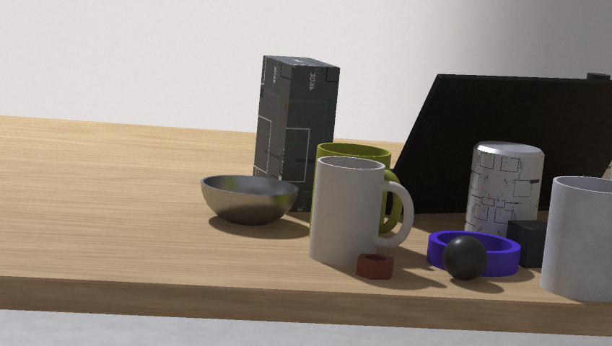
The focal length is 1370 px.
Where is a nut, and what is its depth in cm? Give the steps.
Pixel: (374, 266)
Edges: (356, 266), (392, 266)
Size in the image = 392 - 356 = 36 px
True size ≈ 3.4 cm
Depth = focal length * true size / size in the image = 1370 * 3.4 / 36 = 129.4 cm
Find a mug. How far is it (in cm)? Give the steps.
Pixel: (352, 210)
Edges: (312, 208), (413, 217)
Size in the image = sqrt((413 - 312)^2 + (217 - 208)^2) = 101 px
True size ≈ 9.8 cm
Depth = focal length * true size / size in the image = 1370 * 9.8 / 101 = 132.9 cm
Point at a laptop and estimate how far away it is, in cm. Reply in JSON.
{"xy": [505, 116], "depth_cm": 154.0}
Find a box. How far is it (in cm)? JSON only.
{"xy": [294, 121], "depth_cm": 151.8}
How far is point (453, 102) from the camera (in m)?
1.491
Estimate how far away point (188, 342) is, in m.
3.309
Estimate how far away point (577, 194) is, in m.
1.262
